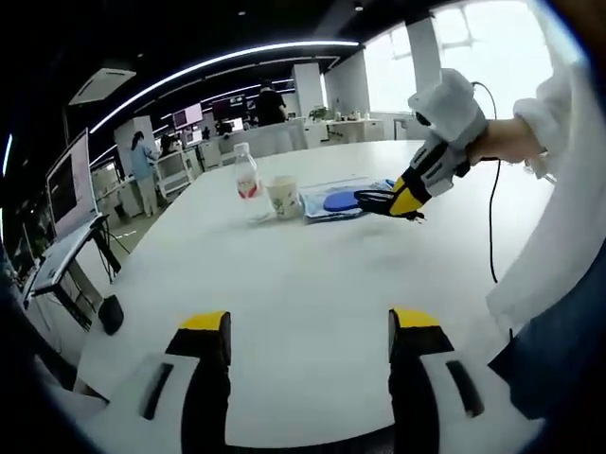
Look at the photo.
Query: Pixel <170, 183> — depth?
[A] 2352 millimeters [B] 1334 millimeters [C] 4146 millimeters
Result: A
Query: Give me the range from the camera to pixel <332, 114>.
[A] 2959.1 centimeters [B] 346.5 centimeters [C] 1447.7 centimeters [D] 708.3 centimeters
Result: B
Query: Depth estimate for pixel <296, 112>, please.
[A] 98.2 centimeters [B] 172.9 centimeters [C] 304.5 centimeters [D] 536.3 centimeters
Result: D
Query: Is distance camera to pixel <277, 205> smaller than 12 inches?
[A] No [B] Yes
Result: A
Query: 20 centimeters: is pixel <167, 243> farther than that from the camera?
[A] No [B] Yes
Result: B
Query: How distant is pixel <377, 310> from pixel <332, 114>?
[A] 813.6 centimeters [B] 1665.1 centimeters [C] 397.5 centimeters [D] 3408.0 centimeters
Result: C
